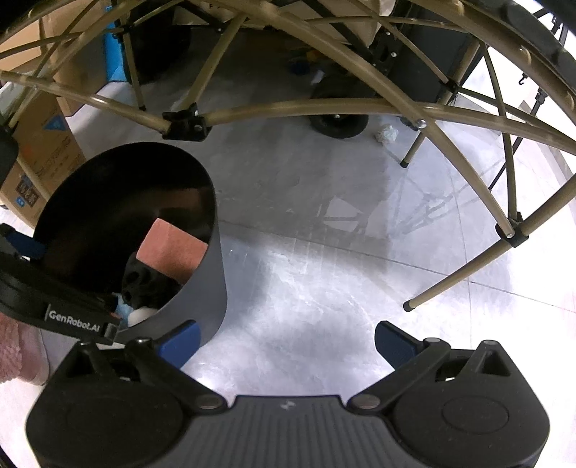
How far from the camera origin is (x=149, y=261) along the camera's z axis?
35.9cm

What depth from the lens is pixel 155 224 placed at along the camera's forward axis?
37.0 cm

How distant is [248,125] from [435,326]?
27.38 inches

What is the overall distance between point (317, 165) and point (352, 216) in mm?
163

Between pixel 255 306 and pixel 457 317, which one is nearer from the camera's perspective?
pixel 255 306

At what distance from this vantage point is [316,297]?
0.505 metres

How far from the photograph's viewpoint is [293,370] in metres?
0.443

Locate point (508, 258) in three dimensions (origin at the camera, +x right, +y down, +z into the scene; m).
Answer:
(0.692, -0.006, 0.638)

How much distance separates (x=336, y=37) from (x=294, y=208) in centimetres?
45.2

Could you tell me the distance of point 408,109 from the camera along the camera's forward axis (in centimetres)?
15.9

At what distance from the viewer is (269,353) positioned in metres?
0.449

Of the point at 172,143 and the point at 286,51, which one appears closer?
the point at 172,143

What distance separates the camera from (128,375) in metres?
0.075

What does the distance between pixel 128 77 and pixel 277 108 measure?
3.091 ft

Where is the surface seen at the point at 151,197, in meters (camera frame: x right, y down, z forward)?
(-0.200, -0.092, 0.345)

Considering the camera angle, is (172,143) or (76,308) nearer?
(76,308)

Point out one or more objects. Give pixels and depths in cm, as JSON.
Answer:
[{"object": "black wheel", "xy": [338, 125], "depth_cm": 65.2}, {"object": "crumpled paper ball", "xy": [386, 134], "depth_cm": 68.9}]

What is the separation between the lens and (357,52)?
49.7 centimetres
